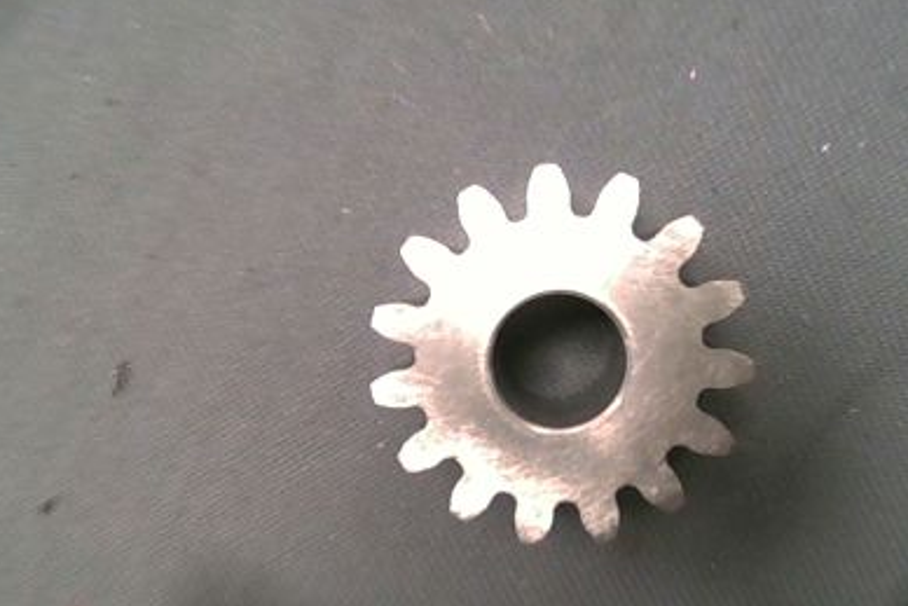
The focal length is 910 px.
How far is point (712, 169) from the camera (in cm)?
11.5
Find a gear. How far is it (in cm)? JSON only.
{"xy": [560, 251], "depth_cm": 9.4}
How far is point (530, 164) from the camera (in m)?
0.12
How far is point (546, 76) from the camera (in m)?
0.12
